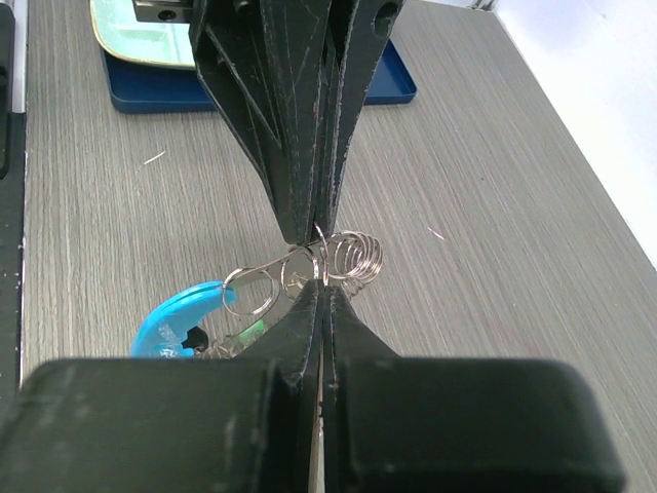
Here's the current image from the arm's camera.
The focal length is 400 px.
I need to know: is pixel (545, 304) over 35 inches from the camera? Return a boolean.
False
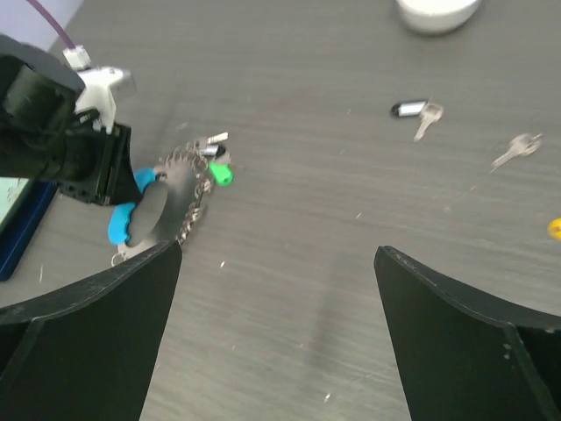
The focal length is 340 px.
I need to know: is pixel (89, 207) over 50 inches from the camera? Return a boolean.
False
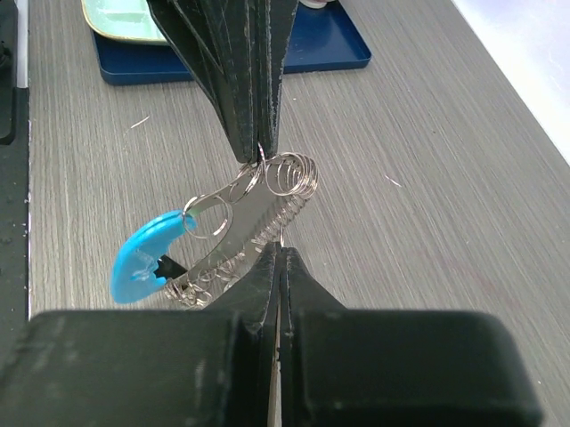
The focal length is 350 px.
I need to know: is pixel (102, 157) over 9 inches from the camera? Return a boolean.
True
